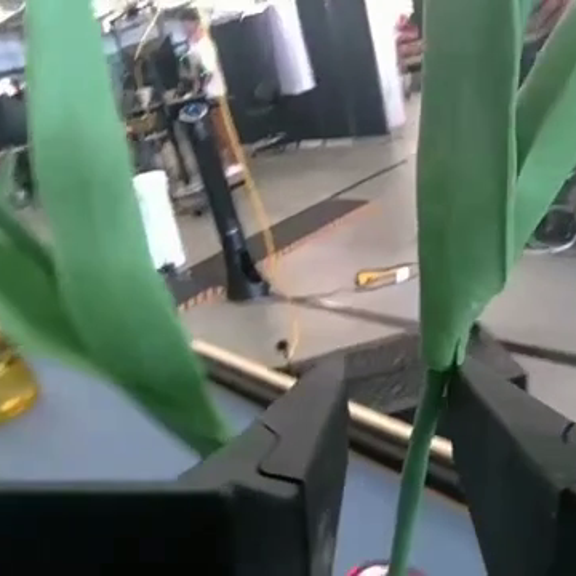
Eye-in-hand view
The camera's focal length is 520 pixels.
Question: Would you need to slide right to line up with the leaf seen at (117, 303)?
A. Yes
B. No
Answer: B. No

